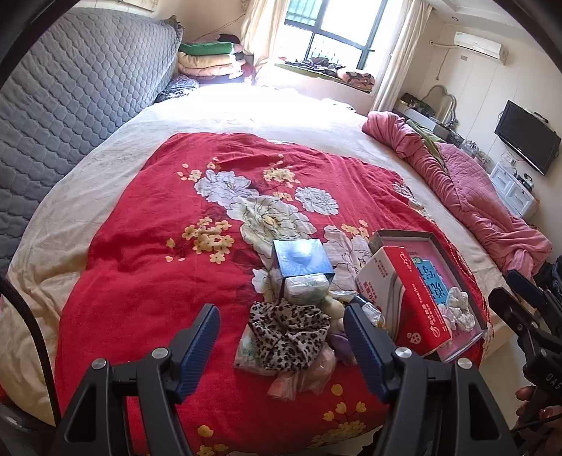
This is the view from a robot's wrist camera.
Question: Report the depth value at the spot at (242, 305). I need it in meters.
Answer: The spot at (242, 305) sits about 0.298 m away.

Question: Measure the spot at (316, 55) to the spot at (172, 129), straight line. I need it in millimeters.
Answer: Around 3291 mm.

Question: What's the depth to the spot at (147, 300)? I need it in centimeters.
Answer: It's 25.7 cm away.

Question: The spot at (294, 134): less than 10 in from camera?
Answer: No.

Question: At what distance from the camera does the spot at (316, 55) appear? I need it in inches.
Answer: Roughly 108.5 in.

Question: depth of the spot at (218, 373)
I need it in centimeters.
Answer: Maybe 22.5 cm.

